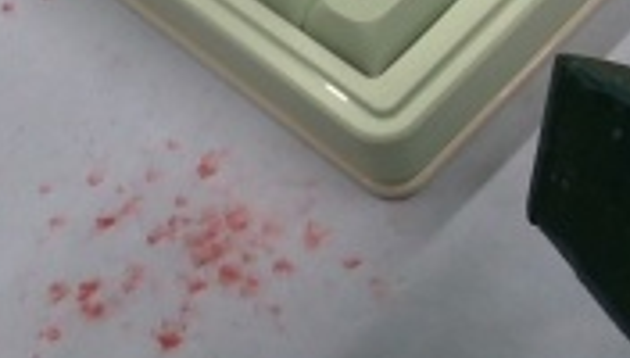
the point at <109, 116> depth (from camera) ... 172 mm
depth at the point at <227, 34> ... 147 mm
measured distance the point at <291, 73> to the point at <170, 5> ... 37 mm
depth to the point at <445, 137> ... 141 mm
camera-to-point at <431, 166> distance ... 143 mm
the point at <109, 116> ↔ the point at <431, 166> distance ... 74 mm
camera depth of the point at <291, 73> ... 140 mm
